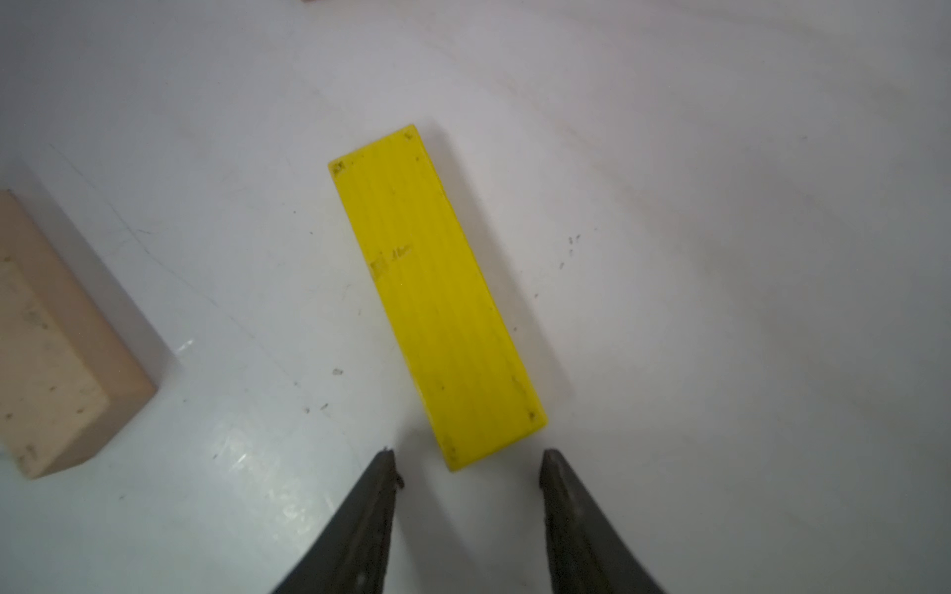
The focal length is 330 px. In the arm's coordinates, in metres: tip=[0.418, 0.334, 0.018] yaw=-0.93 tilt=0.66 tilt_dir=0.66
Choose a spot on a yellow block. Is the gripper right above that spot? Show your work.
Yellow block: pixel (483, 407)
Spot straight below the gripper: (466, 471)
Offset right in the picture ≈ 0.004 m
Offset up in the picture ≈ 0.019 m
Picture right, in the arm's axes = (cos(yaw), sin(yaw)) = (cos(-0.93), sin(-0.93)) = (0.598, -0.802)
Picture up, in the arm's axes = (-sin(yaw), cos(yaw)) = (0.802, 0.598)
Move = offset right · picture right + offset up · picture up = 0.004 · (0.598, -0.802) + 0.019 · (0.802, 0.598) = (0.018, 0.008) m
Target = tip + move = (0.418, 0.334) + (0.018, 0.008) = (0.436, 0.342) m
Distance to move = √(0.018² + 0.008²) = 0.01970 m
Lined up (within 0.02 m)? 0.01970 < 0.02, so yes
